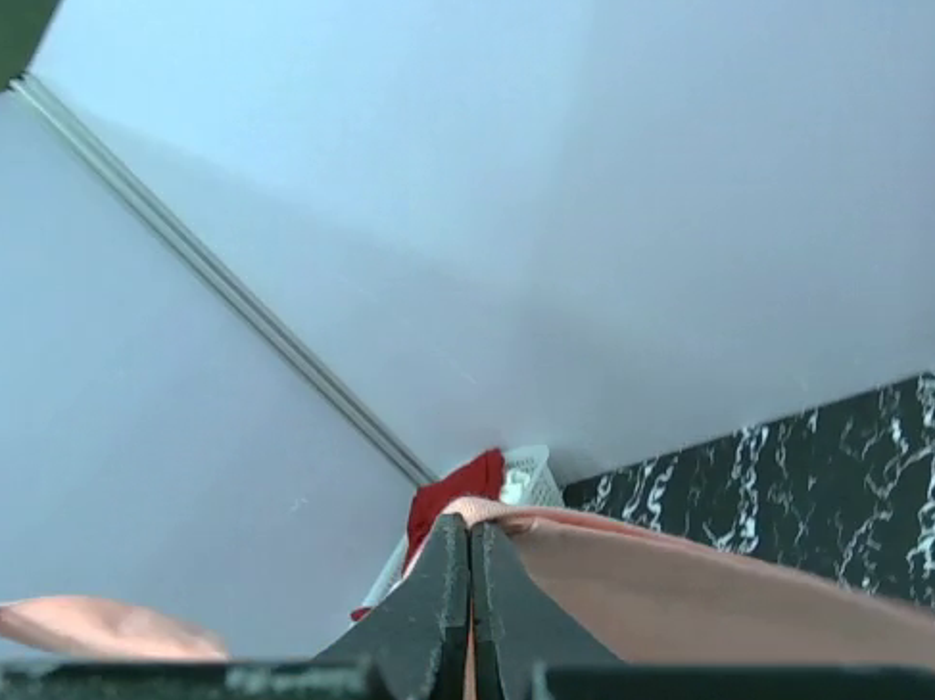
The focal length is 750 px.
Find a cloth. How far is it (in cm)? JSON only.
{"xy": [480, 478], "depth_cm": 113.1}
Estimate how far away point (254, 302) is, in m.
1.132
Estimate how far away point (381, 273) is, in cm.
100.9
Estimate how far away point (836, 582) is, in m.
0.723
